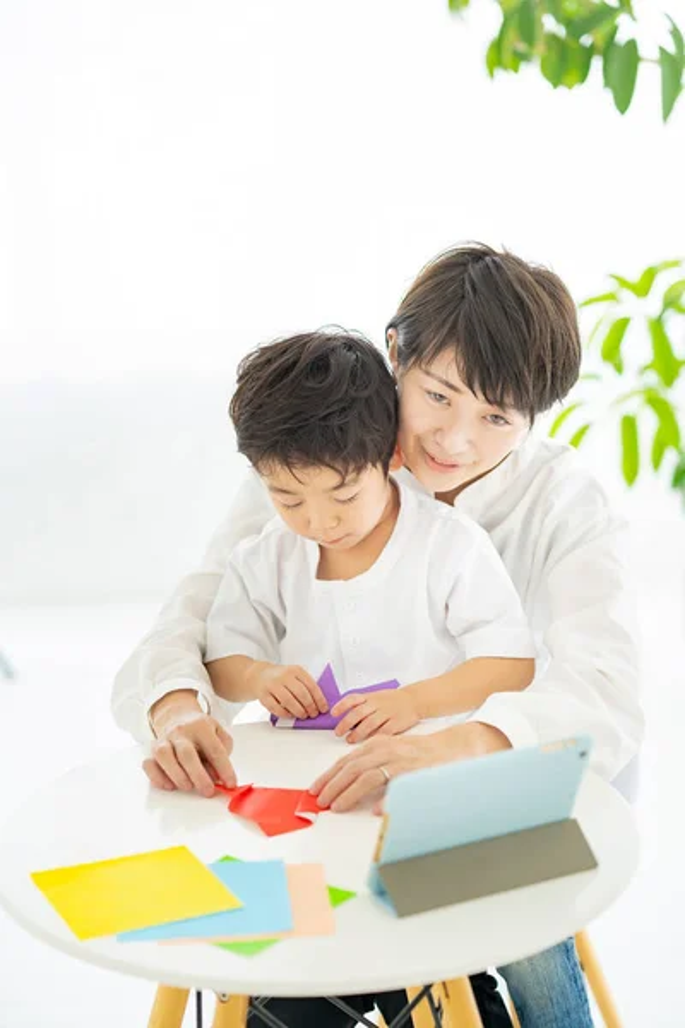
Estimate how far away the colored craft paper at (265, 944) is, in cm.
98.0
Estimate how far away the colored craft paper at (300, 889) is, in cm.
104.4
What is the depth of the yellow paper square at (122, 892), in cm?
107.6
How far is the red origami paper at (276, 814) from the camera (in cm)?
124.8
